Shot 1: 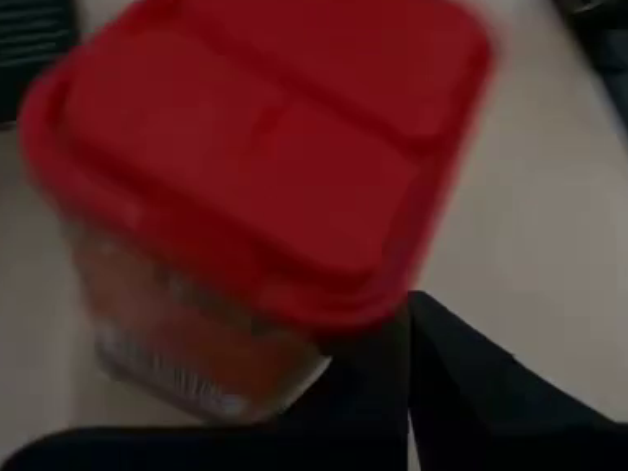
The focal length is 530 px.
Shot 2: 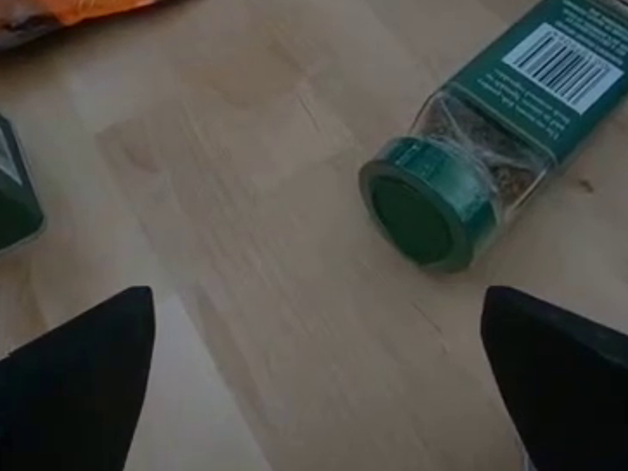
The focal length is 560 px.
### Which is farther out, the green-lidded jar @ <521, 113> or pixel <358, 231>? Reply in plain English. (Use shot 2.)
Given the green-lidded jar @ <521, 113> and pixel <358, 231>, the farther one from the lens is pixel <358, 231>.

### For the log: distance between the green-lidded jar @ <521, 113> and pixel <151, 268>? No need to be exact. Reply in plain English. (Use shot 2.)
The estimated distance from pixel <151, 268> to the green-lidded jar @ <521, 113> is 130 mm.

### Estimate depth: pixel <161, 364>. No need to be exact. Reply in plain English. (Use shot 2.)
Pixel <161, 364> appears at a camera distance of 179 mm.

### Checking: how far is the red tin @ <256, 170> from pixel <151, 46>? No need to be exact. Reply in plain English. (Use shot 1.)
Taking depth into account, the red tin @ <256, 170> and pixel <151, 46> are 21 mm apart.

